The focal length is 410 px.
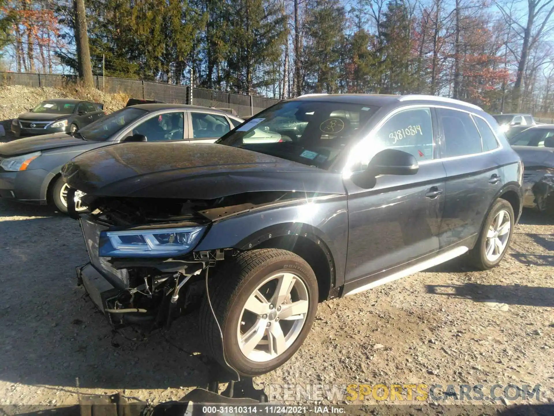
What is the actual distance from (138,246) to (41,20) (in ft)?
99.3

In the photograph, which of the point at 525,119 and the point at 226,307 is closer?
the point at 226,307

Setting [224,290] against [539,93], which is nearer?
[224,290]

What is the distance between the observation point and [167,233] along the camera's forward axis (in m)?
2.30

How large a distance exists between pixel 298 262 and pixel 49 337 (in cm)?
193

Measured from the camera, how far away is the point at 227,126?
23.6ft

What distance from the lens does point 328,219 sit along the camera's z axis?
2.79m

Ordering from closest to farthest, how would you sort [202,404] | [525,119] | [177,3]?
[202,404] < [525,119] < [177,3]

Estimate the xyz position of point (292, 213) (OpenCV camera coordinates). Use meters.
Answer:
(0.10, 0.04, 2.62)

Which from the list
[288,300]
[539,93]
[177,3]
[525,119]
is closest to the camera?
[288,300]

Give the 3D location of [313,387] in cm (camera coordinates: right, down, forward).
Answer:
(23, 116, 264)

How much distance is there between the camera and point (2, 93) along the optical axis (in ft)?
61.0

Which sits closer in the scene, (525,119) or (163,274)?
(163,274)

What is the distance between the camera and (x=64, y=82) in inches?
811

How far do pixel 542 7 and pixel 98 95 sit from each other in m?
32.4

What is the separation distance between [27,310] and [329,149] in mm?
2750

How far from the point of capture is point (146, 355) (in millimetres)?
2861

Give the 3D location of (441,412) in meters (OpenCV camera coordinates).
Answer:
(1.00, 1.25, 2.49)

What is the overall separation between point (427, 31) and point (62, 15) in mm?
28500

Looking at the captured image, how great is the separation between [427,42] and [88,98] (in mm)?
29152

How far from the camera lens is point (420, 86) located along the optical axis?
34781mm

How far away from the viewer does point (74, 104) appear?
1566 cm

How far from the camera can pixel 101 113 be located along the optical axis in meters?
15.9
